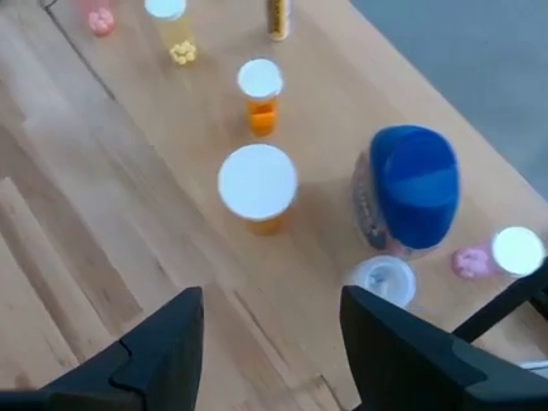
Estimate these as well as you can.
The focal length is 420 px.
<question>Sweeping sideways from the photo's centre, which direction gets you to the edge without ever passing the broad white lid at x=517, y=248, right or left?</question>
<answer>left</answer>
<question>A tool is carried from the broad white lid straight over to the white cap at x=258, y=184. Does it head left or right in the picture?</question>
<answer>left</answer>
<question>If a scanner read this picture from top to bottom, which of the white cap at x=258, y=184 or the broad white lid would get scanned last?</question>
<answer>the broad white lid</answer>
